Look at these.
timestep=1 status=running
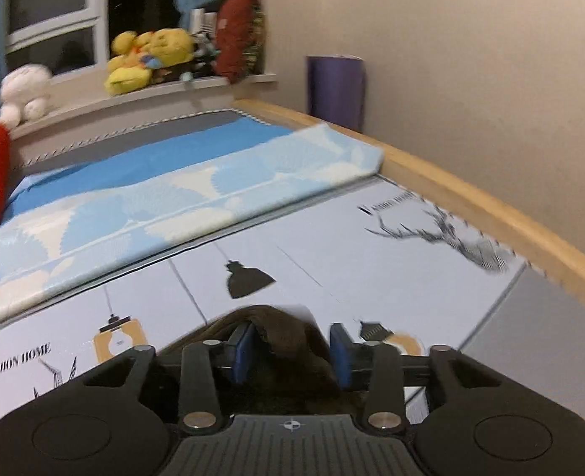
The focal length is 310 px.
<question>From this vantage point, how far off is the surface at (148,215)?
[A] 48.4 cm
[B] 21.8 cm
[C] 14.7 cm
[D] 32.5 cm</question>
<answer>[A]</answer>
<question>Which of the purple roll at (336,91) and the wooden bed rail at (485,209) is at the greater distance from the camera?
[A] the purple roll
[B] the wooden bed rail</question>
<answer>[A]</answer>
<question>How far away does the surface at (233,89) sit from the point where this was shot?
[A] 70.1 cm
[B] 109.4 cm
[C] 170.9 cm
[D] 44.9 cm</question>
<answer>[B]</answer>
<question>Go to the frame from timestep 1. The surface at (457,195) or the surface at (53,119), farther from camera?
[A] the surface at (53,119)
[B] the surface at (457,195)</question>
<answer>[A]</answer>
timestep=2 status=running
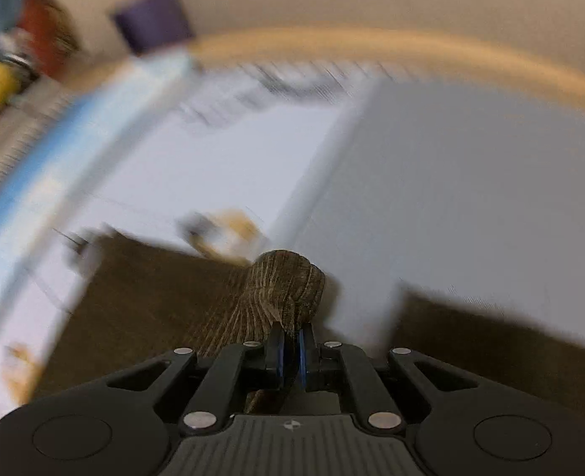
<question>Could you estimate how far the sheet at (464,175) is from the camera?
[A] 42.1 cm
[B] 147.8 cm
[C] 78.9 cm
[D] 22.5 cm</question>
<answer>[D]</answer>
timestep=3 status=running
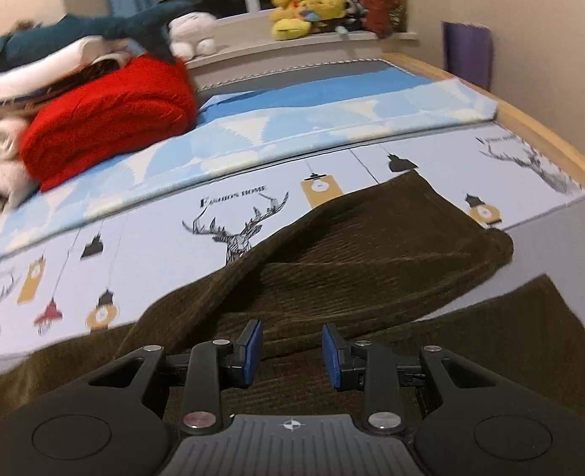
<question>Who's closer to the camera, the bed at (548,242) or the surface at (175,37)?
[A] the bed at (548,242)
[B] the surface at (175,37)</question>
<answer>[A]</answer>
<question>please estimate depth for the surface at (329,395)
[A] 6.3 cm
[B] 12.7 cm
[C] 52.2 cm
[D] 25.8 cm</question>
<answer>[D]</answer>
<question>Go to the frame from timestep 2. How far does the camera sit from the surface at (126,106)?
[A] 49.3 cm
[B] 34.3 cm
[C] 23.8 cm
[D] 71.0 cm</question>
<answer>[A]</answer>
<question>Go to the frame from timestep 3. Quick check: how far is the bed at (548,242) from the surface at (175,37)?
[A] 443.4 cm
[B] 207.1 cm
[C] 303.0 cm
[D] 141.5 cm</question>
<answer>[D]</answer>
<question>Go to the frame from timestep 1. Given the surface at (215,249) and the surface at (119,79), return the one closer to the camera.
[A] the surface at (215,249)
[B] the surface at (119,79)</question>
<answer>[A]</answer>
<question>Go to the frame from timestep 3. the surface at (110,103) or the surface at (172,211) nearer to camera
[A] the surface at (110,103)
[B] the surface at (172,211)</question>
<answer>[B]</answer>
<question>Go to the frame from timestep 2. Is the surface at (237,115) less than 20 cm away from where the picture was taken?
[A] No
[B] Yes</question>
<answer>[A]</answer>
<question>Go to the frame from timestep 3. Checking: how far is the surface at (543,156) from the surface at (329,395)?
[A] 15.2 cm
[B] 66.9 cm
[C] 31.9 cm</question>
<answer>[B]</answer>
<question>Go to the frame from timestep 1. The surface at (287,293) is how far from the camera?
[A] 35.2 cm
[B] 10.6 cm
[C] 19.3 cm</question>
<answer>[A]</answer>
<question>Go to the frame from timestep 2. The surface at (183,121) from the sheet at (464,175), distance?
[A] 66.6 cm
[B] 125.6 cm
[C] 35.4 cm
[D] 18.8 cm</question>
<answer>[C]</answer>
